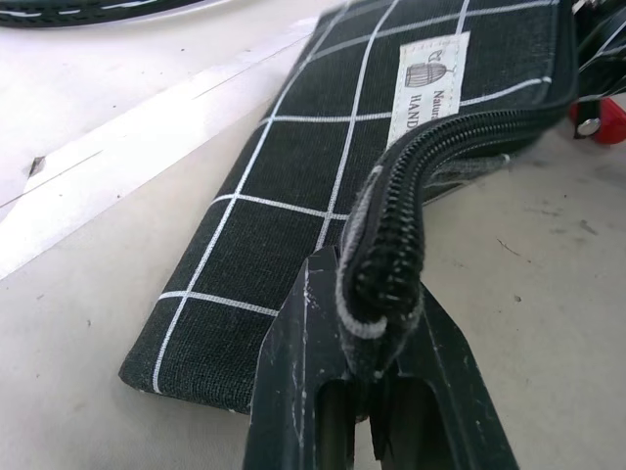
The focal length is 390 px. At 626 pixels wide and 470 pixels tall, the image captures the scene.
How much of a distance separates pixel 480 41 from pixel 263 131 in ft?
0.28

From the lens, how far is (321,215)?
129 mm

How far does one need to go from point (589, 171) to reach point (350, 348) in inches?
6.67

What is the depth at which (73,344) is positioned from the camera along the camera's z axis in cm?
12.3

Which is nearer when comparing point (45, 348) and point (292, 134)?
point (45, 348)

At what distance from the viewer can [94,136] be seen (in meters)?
0.20

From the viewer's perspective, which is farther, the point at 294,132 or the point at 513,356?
the point at 294,132

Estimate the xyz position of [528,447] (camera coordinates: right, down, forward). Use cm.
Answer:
(5.7, 5.6, 10.1)

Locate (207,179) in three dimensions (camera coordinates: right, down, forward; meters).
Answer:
(-0.048, -0.026, 0.176)

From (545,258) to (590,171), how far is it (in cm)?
6.2

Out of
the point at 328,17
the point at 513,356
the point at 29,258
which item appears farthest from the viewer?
the point at 328,17

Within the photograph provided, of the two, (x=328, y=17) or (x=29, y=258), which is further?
(x=328, y=17)

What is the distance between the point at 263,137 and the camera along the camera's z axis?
159 mm

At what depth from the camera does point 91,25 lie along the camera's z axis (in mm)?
288

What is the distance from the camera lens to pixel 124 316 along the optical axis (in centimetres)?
12.9

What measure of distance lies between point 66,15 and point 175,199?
21.9cm

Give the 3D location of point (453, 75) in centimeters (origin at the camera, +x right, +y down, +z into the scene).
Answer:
(4.6, -5.3, 12.6)

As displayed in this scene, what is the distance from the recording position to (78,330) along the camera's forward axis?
126mm

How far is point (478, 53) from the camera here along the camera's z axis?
0.13m

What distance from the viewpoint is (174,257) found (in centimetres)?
14.6

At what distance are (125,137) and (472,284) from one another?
0.18m

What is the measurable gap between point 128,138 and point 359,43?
0.407 ft

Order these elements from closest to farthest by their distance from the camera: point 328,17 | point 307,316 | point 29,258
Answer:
1. point 307,316
2. point 29,258
3. point 328,17
